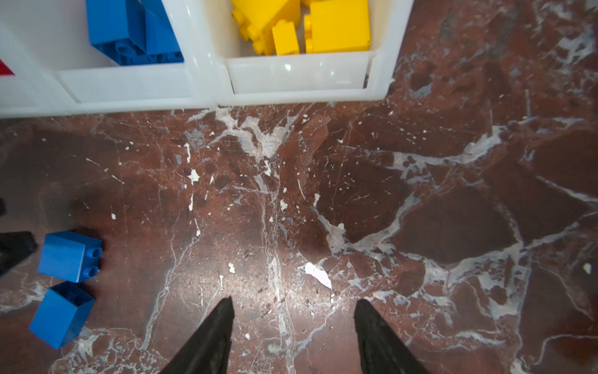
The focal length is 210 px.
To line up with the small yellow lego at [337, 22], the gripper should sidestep right.
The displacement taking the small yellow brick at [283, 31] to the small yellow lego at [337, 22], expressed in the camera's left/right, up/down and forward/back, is 3.7 cm to the right, 0.4 cm up and 0.3 cm back.
